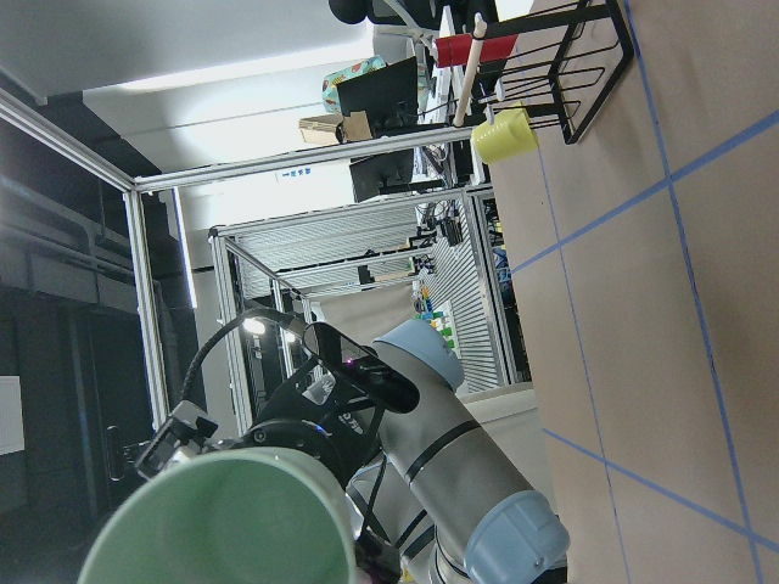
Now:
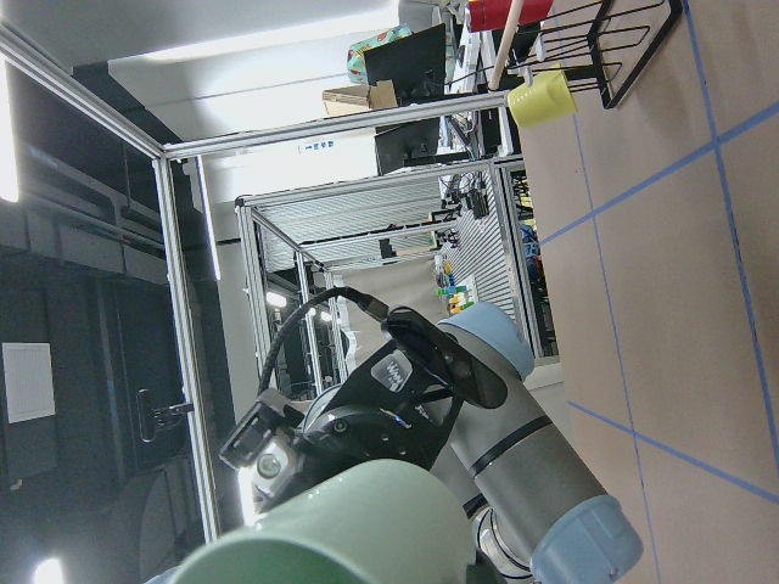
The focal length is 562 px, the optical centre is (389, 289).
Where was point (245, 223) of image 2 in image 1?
[218, 252]
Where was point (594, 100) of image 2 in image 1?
[556, 136]
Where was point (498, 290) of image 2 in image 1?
[474, 316]
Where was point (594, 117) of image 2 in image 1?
[556, 152]
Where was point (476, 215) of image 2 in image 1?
[450, 242]
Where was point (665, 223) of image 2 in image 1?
[626, 255]
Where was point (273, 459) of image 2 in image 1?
moved
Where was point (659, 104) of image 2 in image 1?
[616, 140]
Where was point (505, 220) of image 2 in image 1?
[479, 247]
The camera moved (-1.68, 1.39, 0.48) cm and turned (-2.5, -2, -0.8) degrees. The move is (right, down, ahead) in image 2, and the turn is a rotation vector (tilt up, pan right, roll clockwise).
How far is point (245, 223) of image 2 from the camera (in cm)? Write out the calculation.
Match in image 1: (218, 252)
Lens distortion: small
With the camera's turn undone = (218, 252) rotated by (2.5, 2, 0.8) degrees = (239, 226)
Disparity in x = 239 − 245 = -6 px, too small to triangulate
Depth ≈ 221.5 cm
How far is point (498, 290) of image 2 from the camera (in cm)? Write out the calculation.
Match in image 1: (474, 316)
Lens distortion: small
With the camera's turn undone = (474, 316) rotated by (2.5, 2, 0.8) degrees = (494, 293)
Disparity in x = 494 − 498 = -4 px, too small to triangulate
Depth ≈ 237.7 cm
